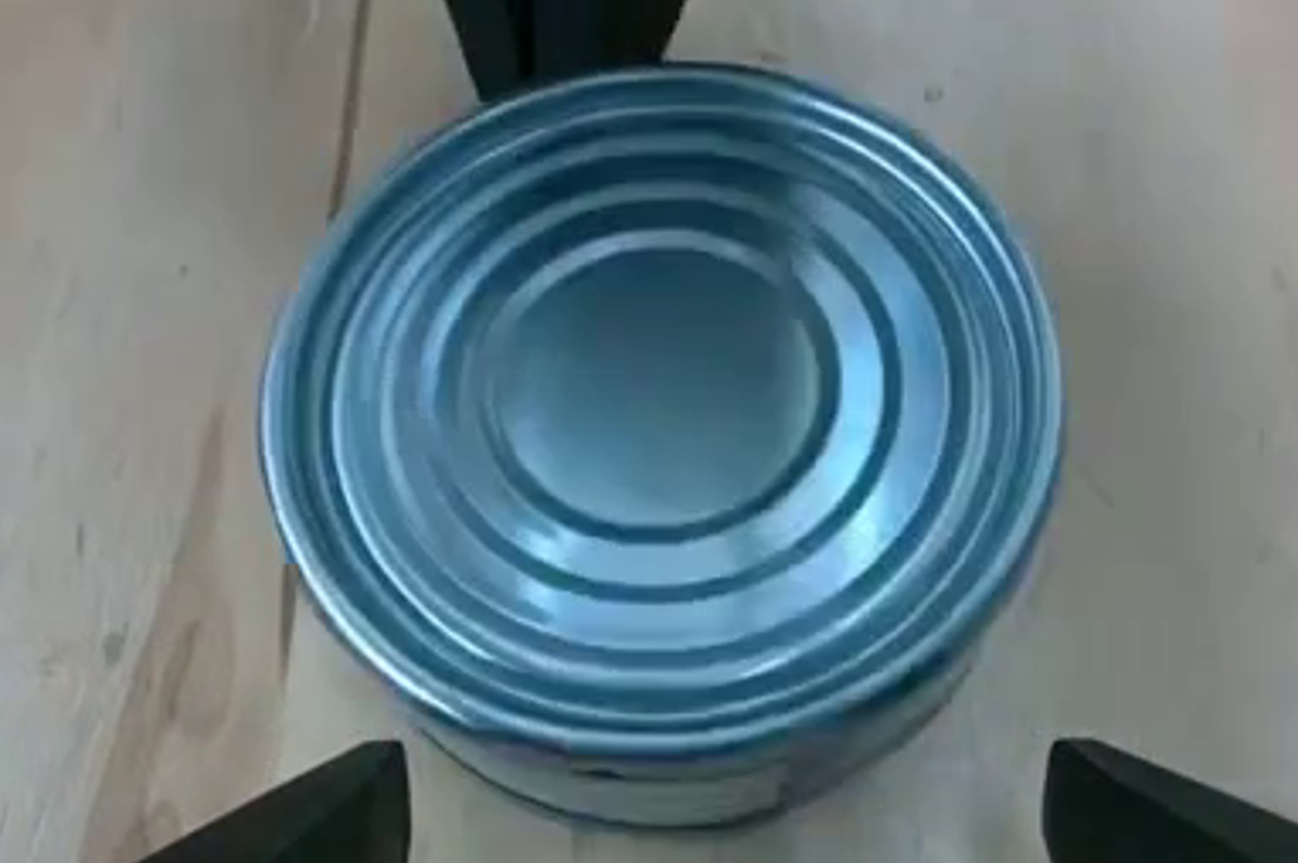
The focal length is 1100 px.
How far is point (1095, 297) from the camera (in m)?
0.147
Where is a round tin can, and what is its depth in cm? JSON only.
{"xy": [667, 385], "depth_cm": 10.6}
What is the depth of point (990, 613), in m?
0.096
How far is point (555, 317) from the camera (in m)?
0.109
